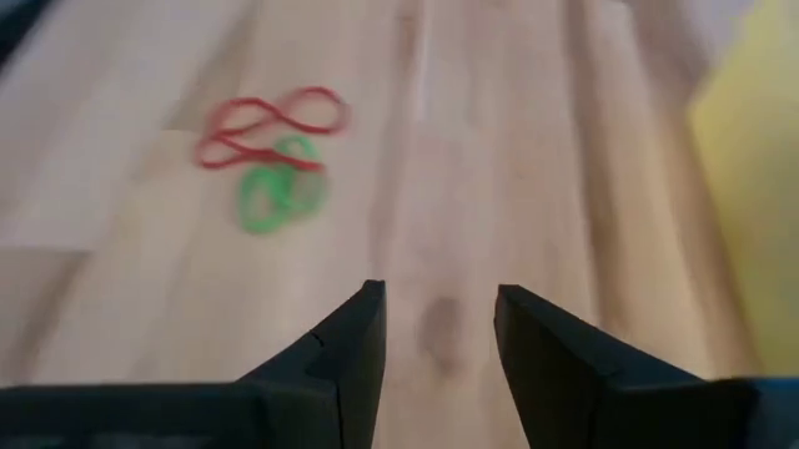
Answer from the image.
Required end-effector translation to the translucent yellow bin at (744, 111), in mm?

right by 136 millimetres; up by 41 millimetres; forward by 85 millimetres

